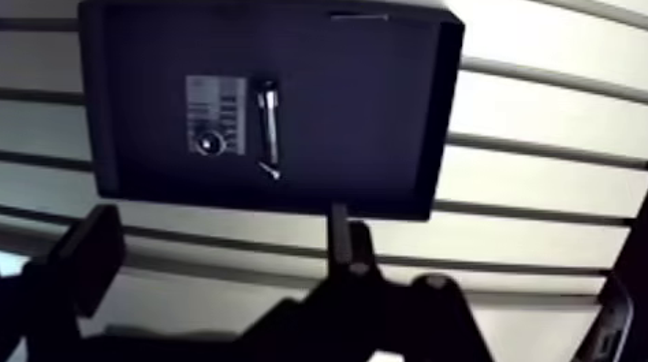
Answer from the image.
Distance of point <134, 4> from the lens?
Approximately 27.7 cm.
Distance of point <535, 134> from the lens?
Approximately 32.1 cm.
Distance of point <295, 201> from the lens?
Approximately 33.2 cm.
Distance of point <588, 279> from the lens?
Approximately 38.5 cm.
